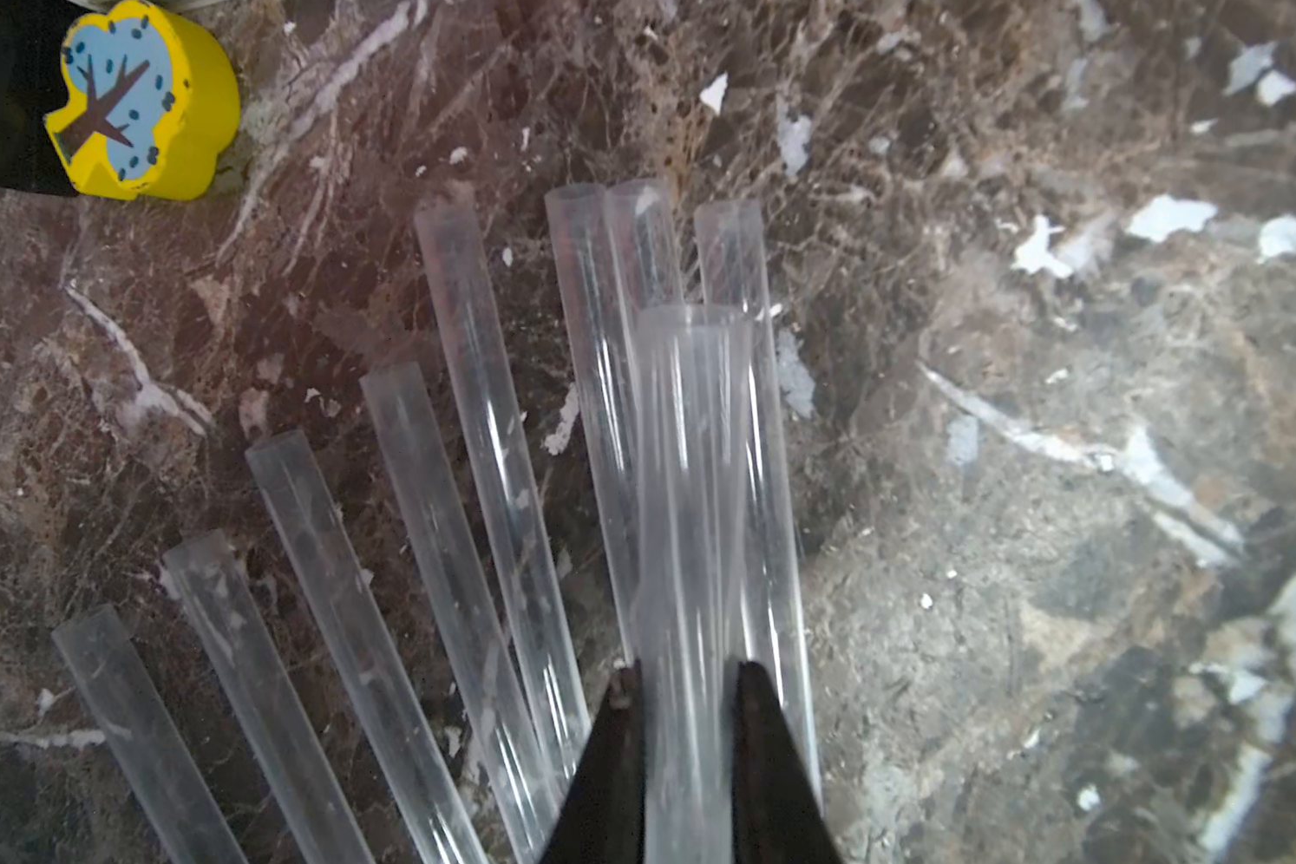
### closest to cam between the tube at (92, 642) and the dark marble at (1092, 717)?
dark marble

### Tell me how wide the yellow tree block at (144, 128) is. (Unit: inches)
1.9

### distance camera the yellow tree block at (144, 128)
(Unit: inches)
6.4

